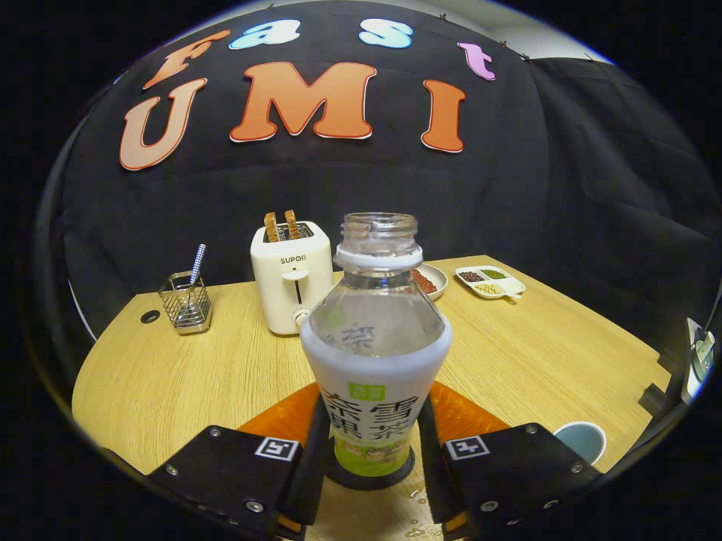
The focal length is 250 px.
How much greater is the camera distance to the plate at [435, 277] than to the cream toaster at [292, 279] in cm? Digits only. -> 26.3
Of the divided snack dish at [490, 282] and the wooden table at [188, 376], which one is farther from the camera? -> divided snack dish
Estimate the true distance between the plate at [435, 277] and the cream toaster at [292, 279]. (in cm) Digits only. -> 37.5
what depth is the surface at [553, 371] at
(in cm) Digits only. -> 25.8
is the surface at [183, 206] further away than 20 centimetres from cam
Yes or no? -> yes
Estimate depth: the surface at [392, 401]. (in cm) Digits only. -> 7.9
